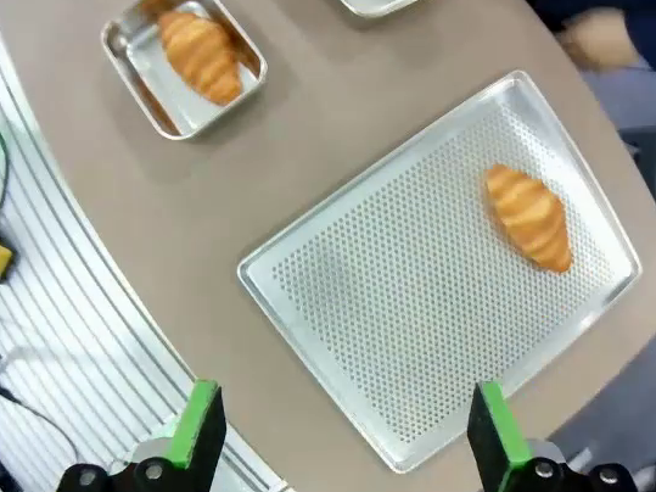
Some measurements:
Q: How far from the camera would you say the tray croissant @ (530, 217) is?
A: Close to 42.6 centimeters.
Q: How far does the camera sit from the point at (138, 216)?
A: Estimated at 46.6 centimeters.
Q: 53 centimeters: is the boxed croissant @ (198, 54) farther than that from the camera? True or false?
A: False.
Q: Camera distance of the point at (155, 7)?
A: Somewhere near 43.3 centimeters.
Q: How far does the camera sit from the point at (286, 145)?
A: I'd estimate 46.9 centimeters.
